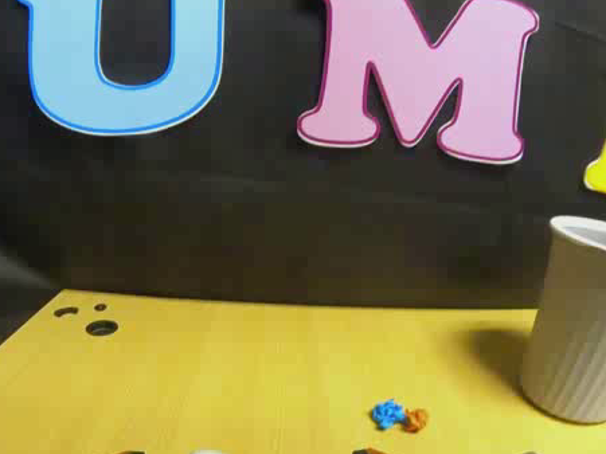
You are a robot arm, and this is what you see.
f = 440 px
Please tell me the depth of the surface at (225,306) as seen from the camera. around 57.5 cm
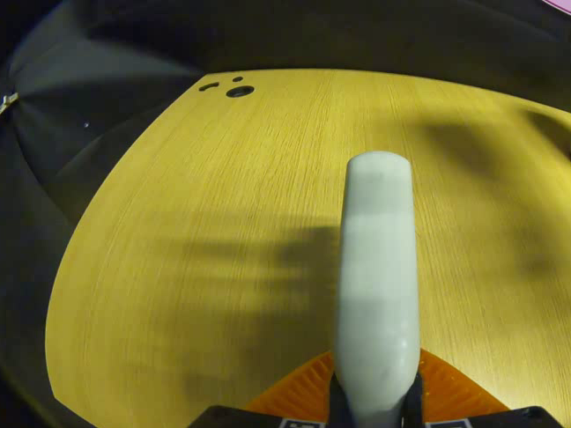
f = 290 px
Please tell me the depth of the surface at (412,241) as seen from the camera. around 11.5 cm
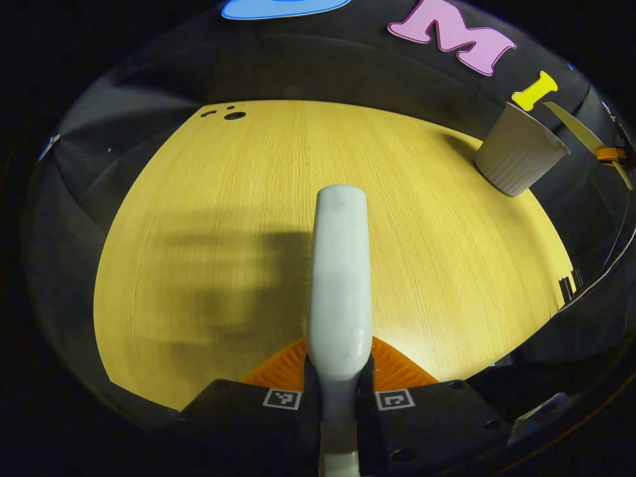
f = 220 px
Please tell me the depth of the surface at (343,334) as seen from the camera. around 9.9 cm
